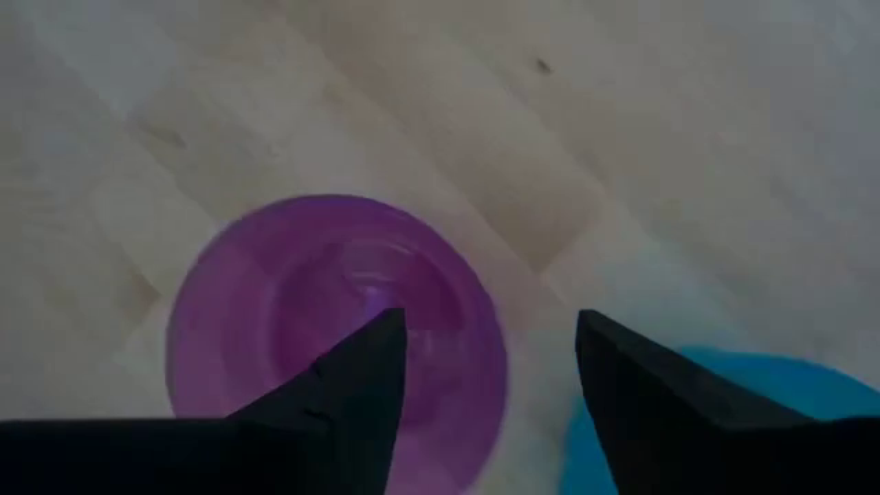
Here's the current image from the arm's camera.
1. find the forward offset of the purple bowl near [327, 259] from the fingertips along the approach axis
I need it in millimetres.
81
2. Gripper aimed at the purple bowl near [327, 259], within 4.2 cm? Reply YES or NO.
NO
